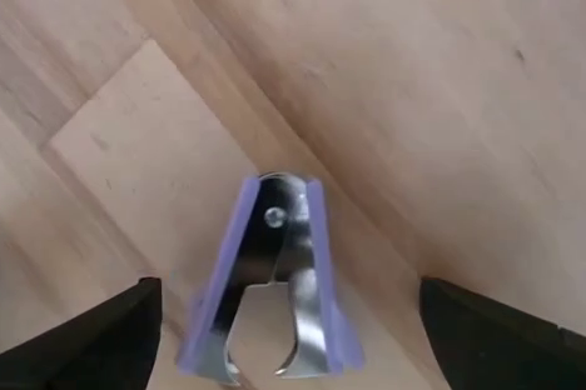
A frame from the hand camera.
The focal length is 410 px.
How far apart sideways are the gripper tips and the purple staple remover at 274,248, and in what direction, in mm? left: 7
How far does the purple staple remover at 274,248 lie from the point of view of this shot, in mm? Just the number. 99
